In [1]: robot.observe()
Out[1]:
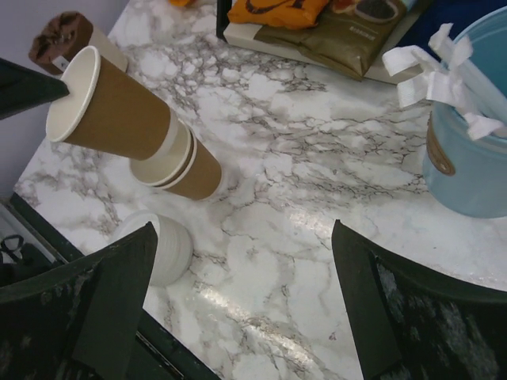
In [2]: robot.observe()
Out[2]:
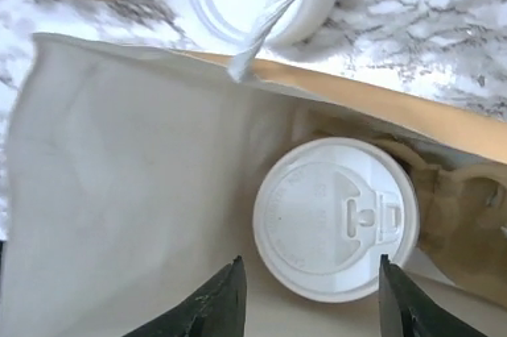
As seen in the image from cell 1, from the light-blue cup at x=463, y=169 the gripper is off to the left.
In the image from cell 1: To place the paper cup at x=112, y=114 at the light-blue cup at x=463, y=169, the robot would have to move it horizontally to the right in the image.
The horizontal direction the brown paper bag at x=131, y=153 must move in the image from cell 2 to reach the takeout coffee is right.
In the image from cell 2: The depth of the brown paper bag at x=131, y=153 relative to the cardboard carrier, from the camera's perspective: closer.
